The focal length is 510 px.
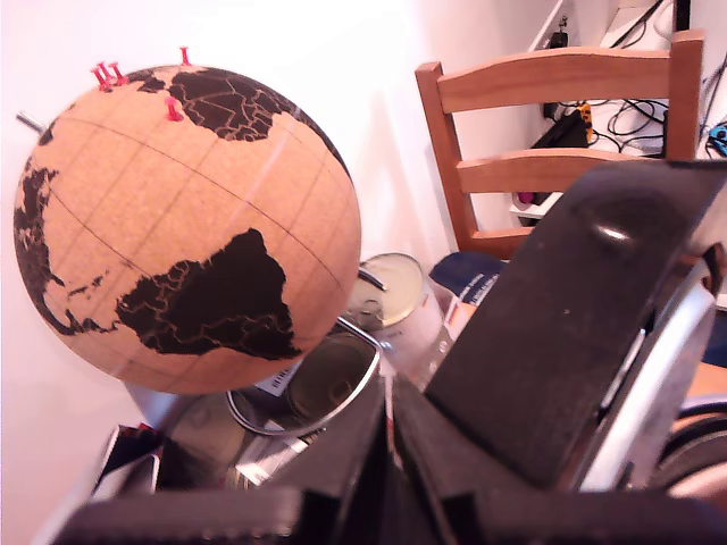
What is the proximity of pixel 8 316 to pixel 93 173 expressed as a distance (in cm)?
20.9

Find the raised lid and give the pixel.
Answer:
[568,329]

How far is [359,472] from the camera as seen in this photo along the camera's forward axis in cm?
8.7

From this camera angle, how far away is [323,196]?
324mm

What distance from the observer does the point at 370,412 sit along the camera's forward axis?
0.107 metres

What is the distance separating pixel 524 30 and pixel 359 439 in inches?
46.89

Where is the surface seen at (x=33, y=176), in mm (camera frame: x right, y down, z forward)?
(-194, -55, 300)

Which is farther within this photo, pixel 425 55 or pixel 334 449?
pixel 425 55

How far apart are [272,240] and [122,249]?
79 mm

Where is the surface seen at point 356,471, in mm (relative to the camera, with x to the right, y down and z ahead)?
(-2, 33, 85)

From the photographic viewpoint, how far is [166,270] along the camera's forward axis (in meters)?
0.278

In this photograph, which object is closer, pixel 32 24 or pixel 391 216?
pixel 32 24

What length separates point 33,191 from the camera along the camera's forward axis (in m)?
0.298

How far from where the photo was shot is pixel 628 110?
1.462 metres

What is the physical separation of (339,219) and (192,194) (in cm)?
9.6

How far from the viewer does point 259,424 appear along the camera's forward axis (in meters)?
0.469

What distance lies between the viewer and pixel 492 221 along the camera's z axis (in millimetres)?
1061

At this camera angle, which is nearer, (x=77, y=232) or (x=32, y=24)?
(x=77, y=232)
